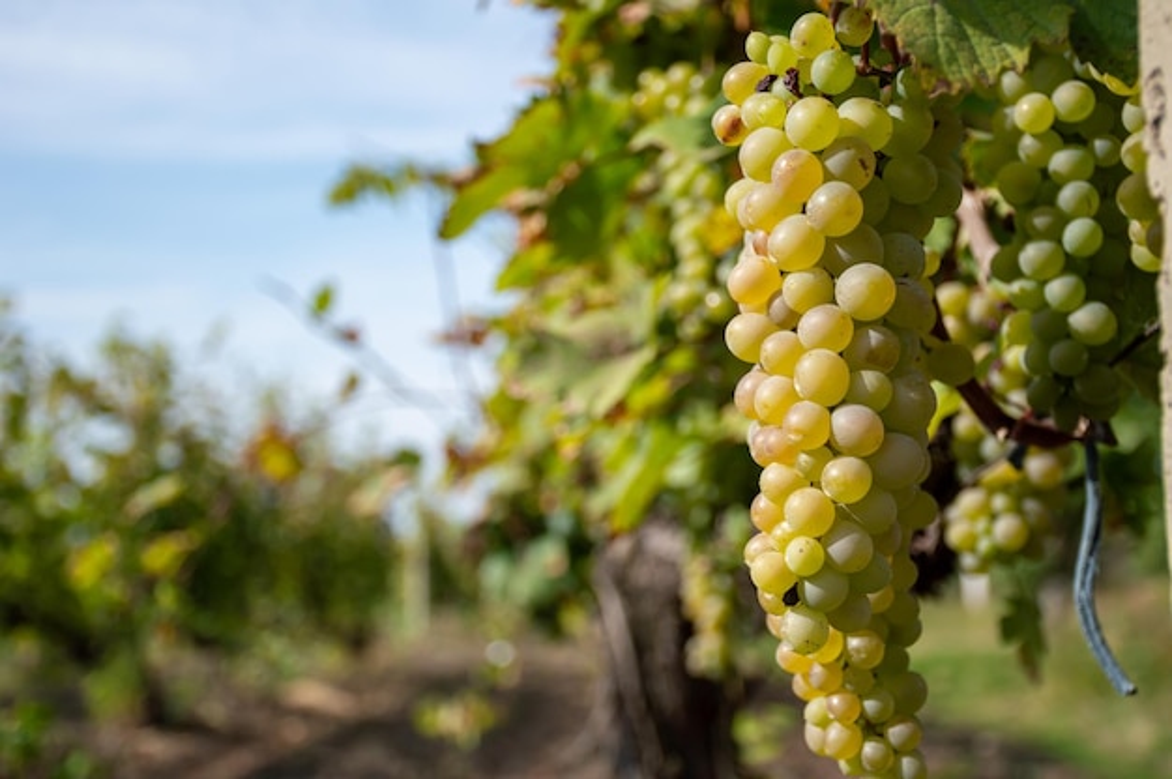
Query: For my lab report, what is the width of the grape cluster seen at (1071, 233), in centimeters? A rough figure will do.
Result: 6 centimeters.
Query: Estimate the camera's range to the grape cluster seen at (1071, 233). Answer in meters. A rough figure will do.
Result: 0.62 meters.
